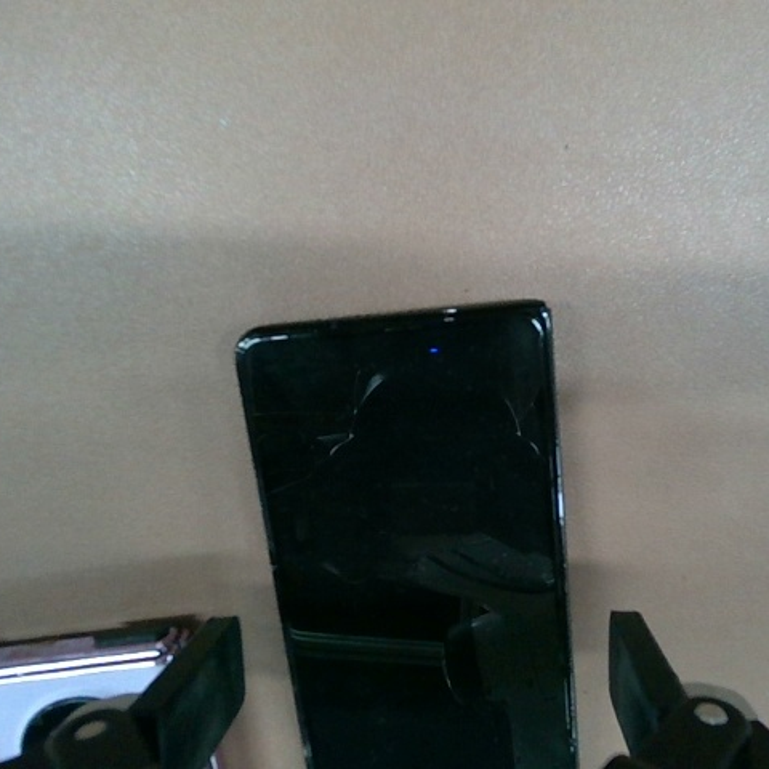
If I want the jaws centered on the slab phone vertically in the wrist view, how far up or down do I go?
Go 1.6cm down.
What is the lateral distance, with direction, from the gripper tips to the slab phone?
Approximately 0.2cm to the left.
